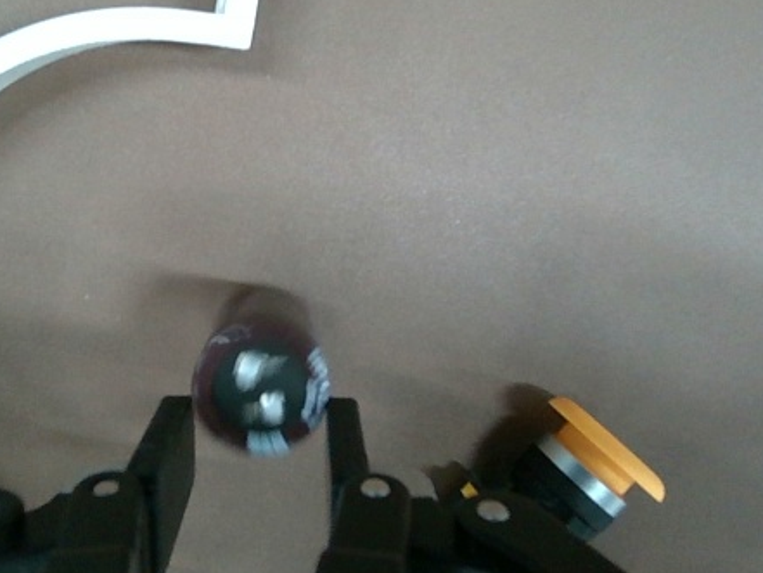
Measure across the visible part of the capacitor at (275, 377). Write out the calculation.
Actual size ≈ 3.0 cm
Opposite edges: (207, 341), (325, 405)
Apparent size = √((325 - 207)² + (405 - 341)²) = 134 px
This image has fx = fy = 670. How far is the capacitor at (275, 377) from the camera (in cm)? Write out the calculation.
Distance from the camera = focal length × actual size / apparent size = 670 × 3.0 / 134 = 15.0 cm
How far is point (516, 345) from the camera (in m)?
0.210
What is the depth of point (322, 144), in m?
0.191
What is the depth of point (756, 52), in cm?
21.6
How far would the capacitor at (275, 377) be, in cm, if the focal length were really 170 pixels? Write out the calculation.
Distance from the camera = focal length × actual size / apparent size = 170 × 3.0 / 134 = 3.8 cm
